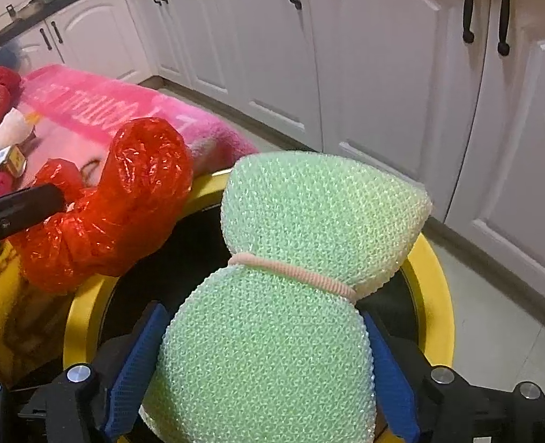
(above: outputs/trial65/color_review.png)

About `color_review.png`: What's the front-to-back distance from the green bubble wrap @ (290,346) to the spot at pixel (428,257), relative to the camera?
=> The spot at pixel (428,257) is 11 cm farther back.
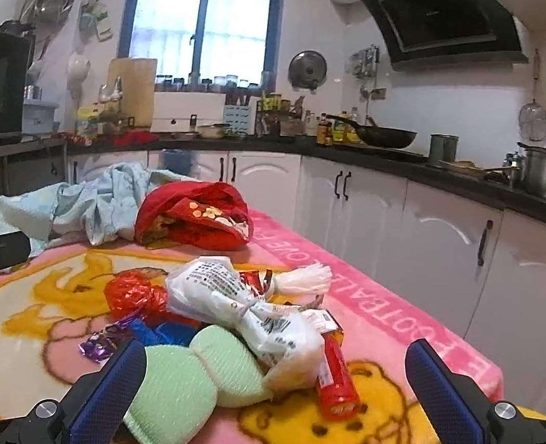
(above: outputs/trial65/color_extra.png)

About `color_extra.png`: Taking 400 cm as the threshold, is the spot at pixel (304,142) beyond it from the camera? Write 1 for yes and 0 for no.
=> 0
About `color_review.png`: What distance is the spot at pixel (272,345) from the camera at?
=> The depth is 9 cm.
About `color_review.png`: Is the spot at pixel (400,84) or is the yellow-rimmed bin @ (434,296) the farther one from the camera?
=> My answer is the spot at pixel (400,84).
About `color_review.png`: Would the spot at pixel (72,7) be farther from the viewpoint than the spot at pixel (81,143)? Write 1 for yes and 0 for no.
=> 1
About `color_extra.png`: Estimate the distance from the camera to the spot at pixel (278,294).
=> Estimated at 36 cm.
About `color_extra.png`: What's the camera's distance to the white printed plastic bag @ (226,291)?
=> Somewhere near 28 cm.
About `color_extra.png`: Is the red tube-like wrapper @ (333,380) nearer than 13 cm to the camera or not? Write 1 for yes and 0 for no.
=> 0
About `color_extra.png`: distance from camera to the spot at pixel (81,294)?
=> 37 cm.
